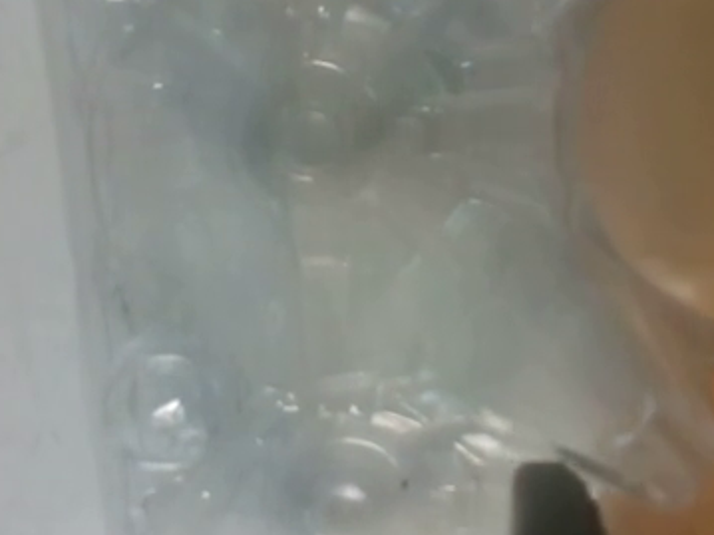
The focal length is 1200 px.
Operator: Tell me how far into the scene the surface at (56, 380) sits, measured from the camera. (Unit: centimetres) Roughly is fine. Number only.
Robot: 16
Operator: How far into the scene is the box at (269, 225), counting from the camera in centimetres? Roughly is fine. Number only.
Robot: 16
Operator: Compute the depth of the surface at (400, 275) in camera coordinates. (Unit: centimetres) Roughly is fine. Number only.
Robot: 15
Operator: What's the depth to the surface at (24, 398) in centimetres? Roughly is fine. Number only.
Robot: 16
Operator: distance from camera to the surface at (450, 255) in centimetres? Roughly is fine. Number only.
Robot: 15
